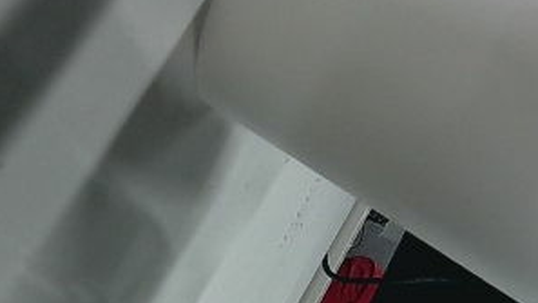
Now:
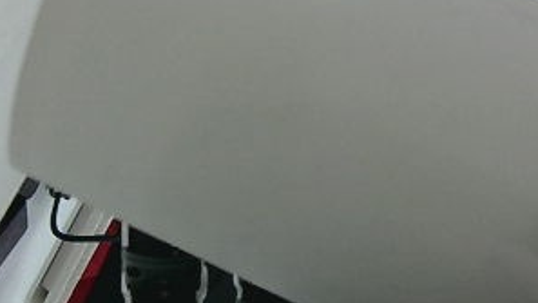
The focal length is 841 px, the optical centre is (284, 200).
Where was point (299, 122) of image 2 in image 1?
out of view
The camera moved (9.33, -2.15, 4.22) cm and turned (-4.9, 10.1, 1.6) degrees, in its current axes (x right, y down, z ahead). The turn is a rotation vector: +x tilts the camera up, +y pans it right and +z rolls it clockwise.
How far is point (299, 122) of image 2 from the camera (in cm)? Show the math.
Match in image 1: out of view, so can't triangulate
Depth ≈ 12.1 cm
